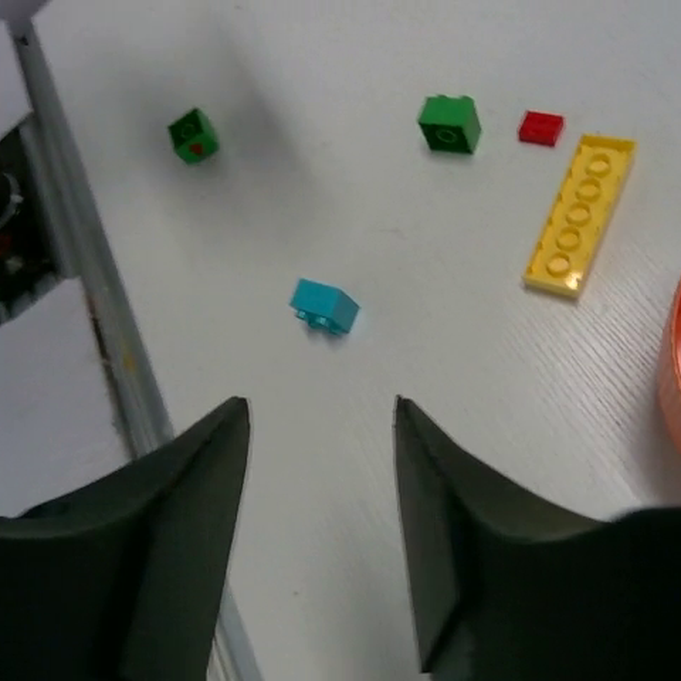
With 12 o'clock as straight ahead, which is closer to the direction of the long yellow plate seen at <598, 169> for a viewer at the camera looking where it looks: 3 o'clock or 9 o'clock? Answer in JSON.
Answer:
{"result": "3 o'clock"}
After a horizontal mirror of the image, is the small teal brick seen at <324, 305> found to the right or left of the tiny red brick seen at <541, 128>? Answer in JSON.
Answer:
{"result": "right"}
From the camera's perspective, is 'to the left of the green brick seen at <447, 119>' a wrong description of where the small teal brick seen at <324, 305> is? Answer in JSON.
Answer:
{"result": "no"}
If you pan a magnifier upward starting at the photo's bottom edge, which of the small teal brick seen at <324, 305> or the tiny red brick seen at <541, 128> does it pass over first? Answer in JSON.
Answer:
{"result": "the small teal brick"}
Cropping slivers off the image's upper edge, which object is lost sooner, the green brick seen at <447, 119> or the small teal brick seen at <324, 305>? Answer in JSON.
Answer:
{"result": "the green brick"}
